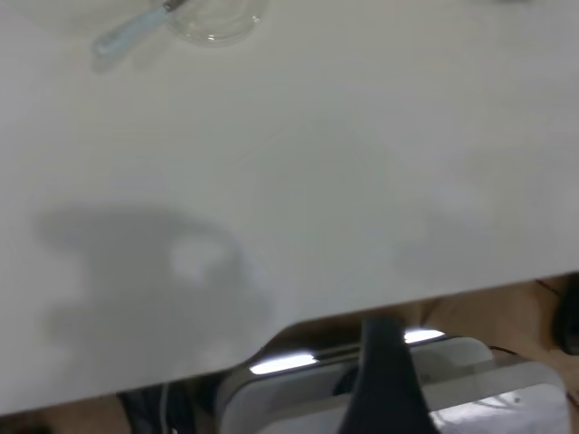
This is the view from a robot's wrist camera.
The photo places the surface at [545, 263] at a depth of 19.1 inches.
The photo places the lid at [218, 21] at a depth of 16.4 inches.
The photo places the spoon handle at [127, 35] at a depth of 15.7 inches.
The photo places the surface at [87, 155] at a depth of 15.4 inches.
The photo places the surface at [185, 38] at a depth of 16.1 inches.
